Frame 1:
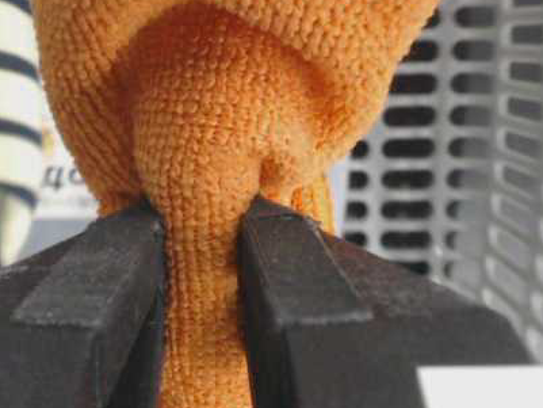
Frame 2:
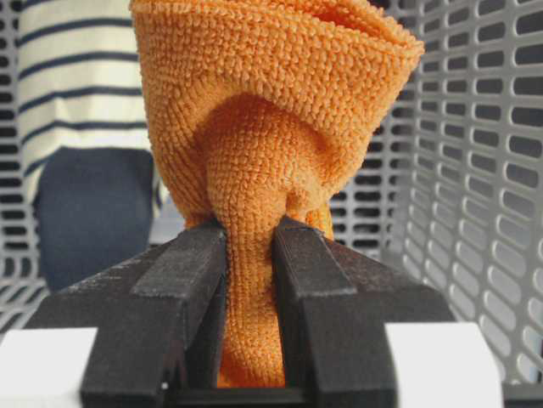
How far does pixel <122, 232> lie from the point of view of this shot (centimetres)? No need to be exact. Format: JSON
{"estimate_cm": 35}
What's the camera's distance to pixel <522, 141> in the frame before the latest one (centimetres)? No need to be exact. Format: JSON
{"estimate_cm": 36}
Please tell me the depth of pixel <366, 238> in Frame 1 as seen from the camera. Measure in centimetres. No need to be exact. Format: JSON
{"estimate_cm": 41}
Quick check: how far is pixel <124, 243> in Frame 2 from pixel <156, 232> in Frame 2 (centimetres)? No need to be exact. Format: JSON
{"estimate_cm": 5}
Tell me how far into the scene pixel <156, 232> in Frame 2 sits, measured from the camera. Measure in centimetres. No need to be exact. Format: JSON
{"estimate_cm": 40}
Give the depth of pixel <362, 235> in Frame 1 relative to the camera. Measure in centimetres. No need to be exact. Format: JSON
{"estimate_cm": 41}
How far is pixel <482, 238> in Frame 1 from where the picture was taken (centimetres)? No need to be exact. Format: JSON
{"estimate_cm": 39}
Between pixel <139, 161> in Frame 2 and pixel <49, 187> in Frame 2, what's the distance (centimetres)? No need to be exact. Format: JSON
{"estimate_cm": 6}
